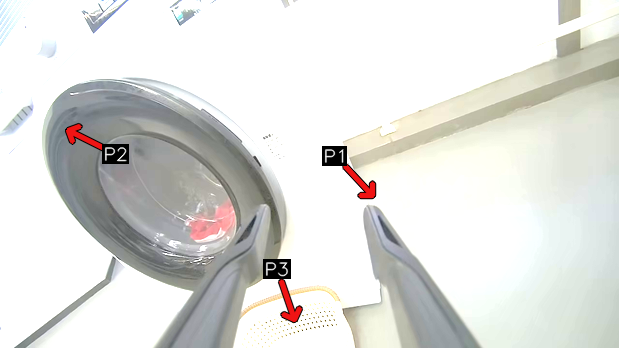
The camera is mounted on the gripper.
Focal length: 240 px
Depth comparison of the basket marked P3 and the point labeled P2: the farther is the basket marked P3.
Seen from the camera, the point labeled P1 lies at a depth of 91.5 centimetres.
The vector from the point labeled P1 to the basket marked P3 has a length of 52.3 centimetres.
